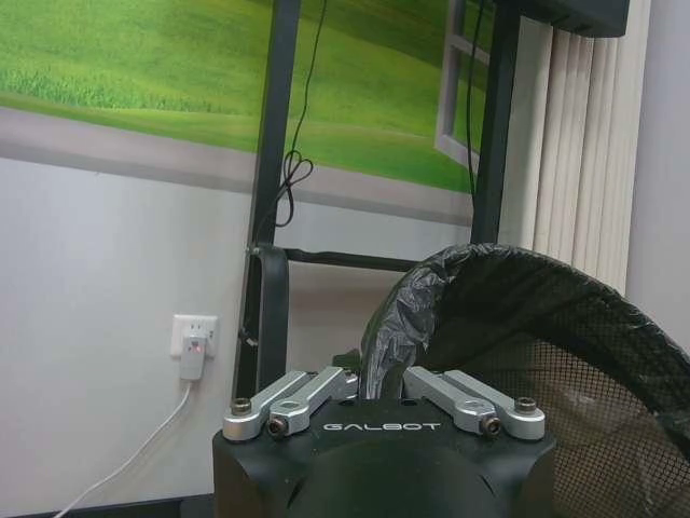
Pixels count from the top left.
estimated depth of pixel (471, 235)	1007 mm
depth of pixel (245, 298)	758 mm
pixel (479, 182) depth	989 mm
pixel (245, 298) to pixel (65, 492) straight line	500 mm
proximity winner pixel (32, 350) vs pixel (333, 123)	pixel (32, 350)
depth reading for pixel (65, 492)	782 mm
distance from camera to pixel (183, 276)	842 mm
